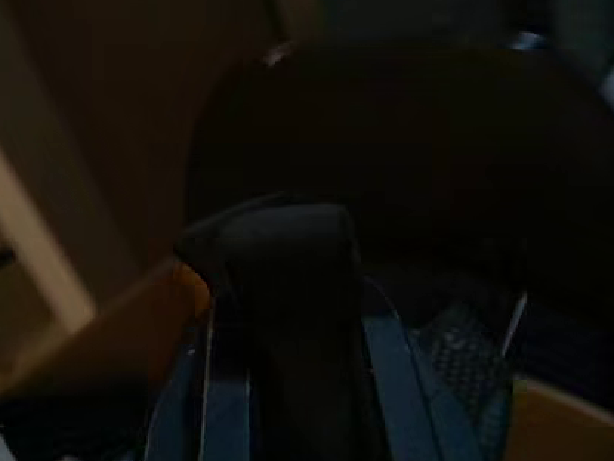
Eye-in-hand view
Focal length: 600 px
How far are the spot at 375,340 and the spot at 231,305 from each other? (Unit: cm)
2.3cm
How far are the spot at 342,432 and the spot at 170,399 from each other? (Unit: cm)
2.3cm
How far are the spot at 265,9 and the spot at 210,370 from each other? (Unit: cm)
85.9cm
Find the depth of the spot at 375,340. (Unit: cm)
8.6cm
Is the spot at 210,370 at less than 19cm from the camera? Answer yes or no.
yes
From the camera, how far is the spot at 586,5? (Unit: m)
0.920m
